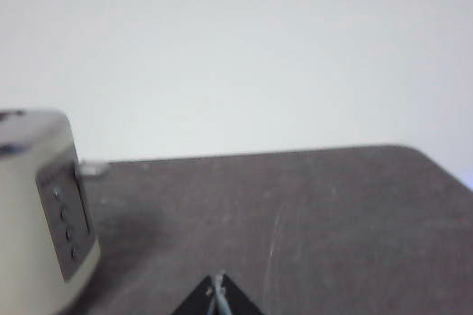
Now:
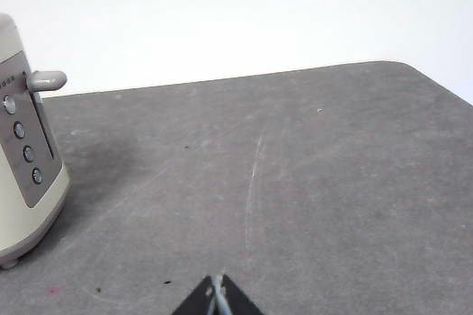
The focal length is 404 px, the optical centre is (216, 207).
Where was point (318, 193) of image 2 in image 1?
[332, 278]
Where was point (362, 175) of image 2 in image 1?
[374, 262]
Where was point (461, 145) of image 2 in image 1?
[469, 236]
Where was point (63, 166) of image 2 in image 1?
[96, 240]
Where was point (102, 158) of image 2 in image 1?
[130, 229]
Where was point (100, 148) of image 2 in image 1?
[128, 218]
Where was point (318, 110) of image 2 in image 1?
[333, 191]
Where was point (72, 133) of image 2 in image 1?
[102, 202]
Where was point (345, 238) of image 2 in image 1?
out of view
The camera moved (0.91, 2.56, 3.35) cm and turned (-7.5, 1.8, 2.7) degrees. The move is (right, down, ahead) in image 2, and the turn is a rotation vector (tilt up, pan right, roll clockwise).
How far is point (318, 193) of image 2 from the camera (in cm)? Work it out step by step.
Same point in image 1: (332, 278)
Lens distortion: small
With the camera's turn undone = (332, 278) rotated by (7.5, -1.8, -2.7) degrees = (319, 219)
Shift in y = 219 − 193 = 26 px
Pixels from centre = 219 − 207 = 12 px
Depth = (focal length × move down − pixels from centre × move ahead) / shift = (404 × 2.56 − 12 × 3.35) / 26 = (1034.24 − 40.2) / 26 = 994.04 / 26 = 38.2 cm
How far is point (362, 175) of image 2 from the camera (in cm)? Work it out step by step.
Same point in image 1: (374, 262)
Lens distortion: small
With the camera's turn undone = (374, 262) rotated by (7.5, -1.8, -2.7) degrees = (359, 201)
Shift in y = 201 − 175 = 26 px
Pixels from centre = 201 − 207 = -6 px
Depth = (focal length × move down − pixels from centre × move ahead) / shift = (404 × 2.56 − (-6) × 3.35) / 26 = (1034.24 − (-20.1)) / 26 = 1054.34 / 26 = 40.6 cm
